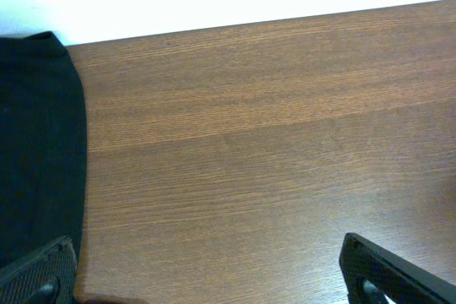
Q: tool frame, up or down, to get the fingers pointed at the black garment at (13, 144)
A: You'd move down.
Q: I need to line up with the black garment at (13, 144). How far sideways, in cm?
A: Something like 24.8 cm to the left.
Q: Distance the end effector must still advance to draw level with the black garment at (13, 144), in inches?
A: 9.4 in.
